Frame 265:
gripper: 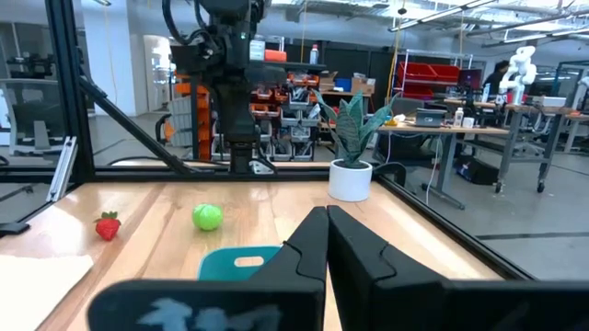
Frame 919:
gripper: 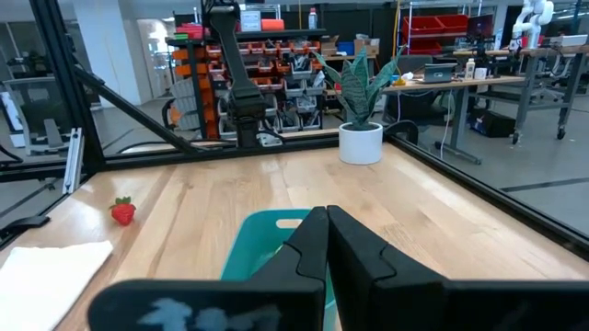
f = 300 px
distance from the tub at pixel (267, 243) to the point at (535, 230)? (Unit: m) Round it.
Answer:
0.4 m
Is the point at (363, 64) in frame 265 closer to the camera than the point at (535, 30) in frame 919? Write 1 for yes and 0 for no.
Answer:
0
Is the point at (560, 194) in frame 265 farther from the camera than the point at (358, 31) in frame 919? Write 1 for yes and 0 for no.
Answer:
0
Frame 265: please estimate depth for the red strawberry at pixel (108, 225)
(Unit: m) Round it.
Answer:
0.5 m
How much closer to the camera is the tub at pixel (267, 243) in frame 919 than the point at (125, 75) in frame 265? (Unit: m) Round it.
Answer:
4.5 m
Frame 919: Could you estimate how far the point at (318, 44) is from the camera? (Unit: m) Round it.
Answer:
2.2 m
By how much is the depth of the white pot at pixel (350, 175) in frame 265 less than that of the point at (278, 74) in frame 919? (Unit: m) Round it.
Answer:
1.6 m
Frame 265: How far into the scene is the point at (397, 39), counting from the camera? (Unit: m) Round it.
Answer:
4.8 m
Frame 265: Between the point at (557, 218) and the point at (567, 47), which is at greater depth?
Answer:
the point at (567, 47)
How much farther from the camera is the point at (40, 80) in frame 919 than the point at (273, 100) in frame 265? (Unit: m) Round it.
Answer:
0.5 m
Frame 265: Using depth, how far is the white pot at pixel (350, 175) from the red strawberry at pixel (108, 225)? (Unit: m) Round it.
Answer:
0.5 m
